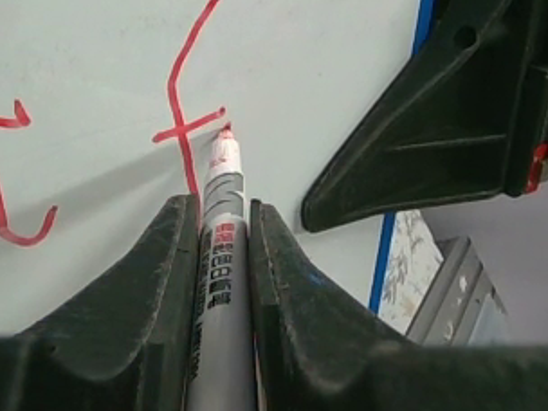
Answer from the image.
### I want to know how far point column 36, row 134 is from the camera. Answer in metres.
roughly 0.172 m

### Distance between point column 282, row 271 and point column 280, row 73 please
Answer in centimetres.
roughly 11.7 cm

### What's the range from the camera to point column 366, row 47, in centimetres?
roughly 22.7 cm

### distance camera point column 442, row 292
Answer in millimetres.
roughly 670 mm

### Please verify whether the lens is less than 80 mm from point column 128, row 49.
nope

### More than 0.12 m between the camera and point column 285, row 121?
yep

